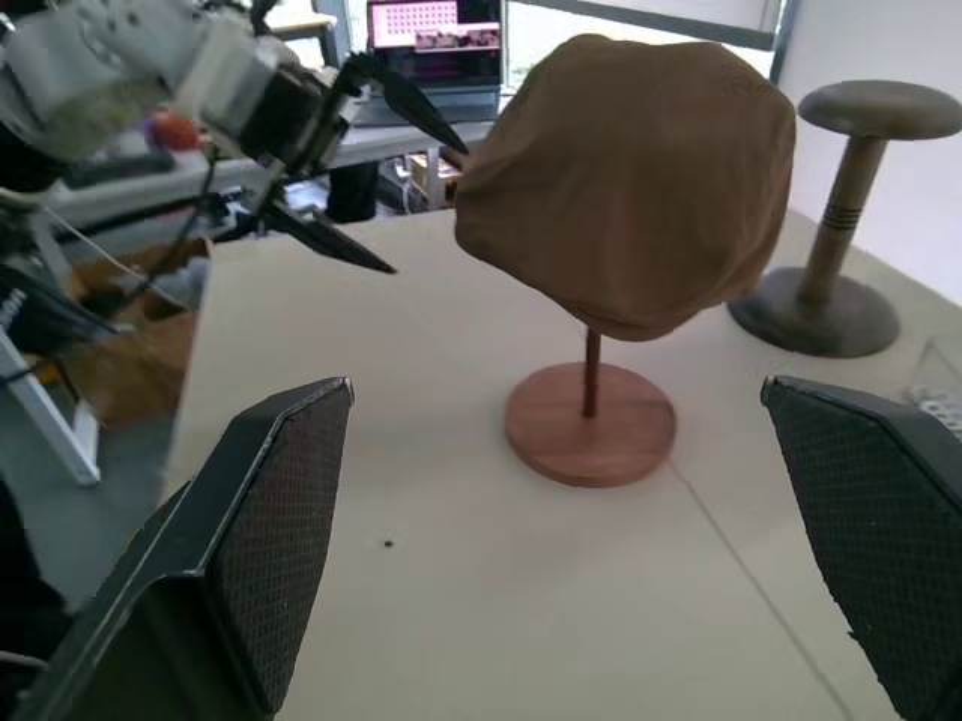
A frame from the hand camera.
Operator: Estimate depth: the darker wooden stand. Report lengths in centimetres. Return JSON.
Robot: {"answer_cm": 55.1}
Operator: Do you know how wide the cap is (centimetres)? Return JSON.
Robot: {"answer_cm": 18.6}
